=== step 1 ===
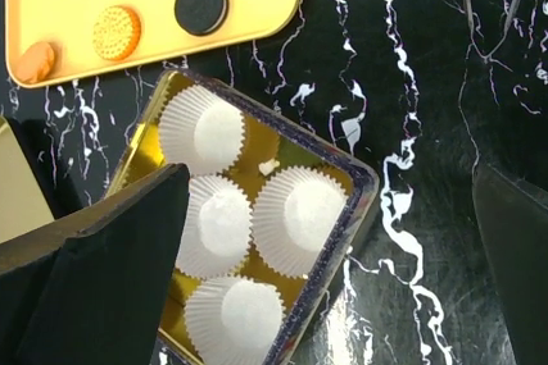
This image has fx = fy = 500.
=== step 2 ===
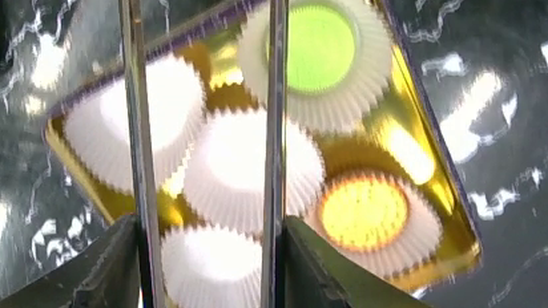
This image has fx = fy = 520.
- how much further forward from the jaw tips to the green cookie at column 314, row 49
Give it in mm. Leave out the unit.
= 128
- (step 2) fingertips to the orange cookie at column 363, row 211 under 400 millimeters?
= yes
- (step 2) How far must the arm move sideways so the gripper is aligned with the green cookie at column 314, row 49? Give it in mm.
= right 52
